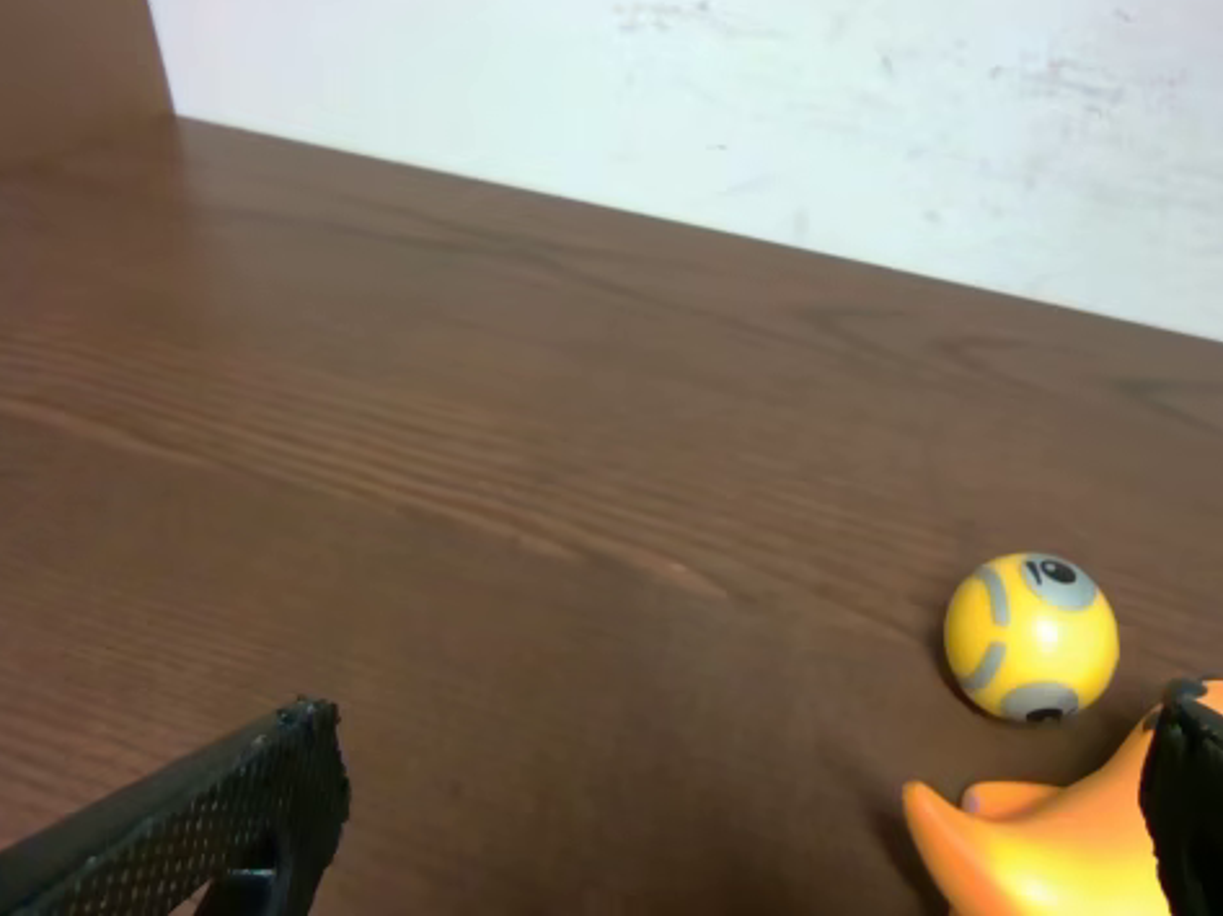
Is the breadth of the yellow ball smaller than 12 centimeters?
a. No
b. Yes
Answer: b.
